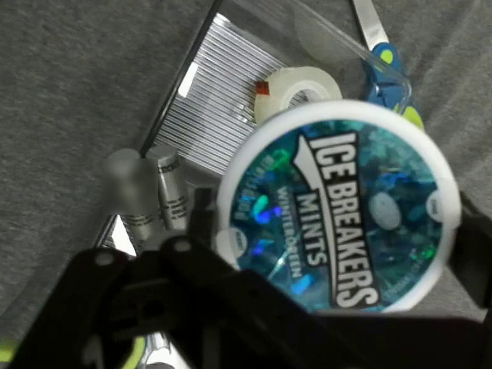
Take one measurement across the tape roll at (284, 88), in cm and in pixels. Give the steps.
Actual size ≈ 4.8 cm
Opposite edges: (254, 101), (331, 77)
Size in the image = √((331 - 254)² + (101 - 77)²) = 81 px
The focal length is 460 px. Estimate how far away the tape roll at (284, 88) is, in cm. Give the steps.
Depth = focal length · actual size / size in the image = 460 · 4.8 / 81 = 27.3 cm
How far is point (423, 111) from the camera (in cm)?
35.0
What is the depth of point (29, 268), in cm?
25.5
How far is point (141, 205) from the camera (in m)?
0.195
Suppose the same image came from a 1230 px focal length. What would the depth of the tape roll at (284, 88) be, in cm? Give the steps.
Depth = focal length · actual size / size in the image = 1230 · 4.8 / 81 = 72.9 cm
